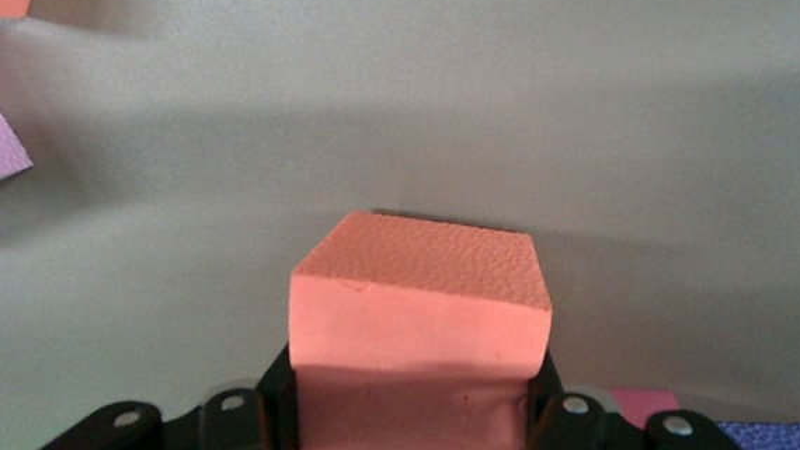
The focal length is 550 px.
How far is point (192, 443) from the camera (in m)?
0.11
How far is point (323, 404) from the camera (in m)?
0.13
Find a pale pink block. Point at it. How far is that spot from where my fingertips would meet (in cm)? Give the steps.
Where the fingertips would meet: at (419, 369), depth ≈ 16.4 cm
Pale pink block: at (418, 318), depth ≈ 12.1 cm
Forward = object depth - fingertip depth = 12.1 - 16.4 = -4.3 cm
Right of the fingertips ≈ 0.3 cm
Down from the fingertips ≈ -2.8 cm
Straight-line distance = √(forward² + right² + down²) = √((-4.3)² + 0.3² + (-2.8)²) = 5.1 cm
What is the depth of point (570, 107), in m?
0.17
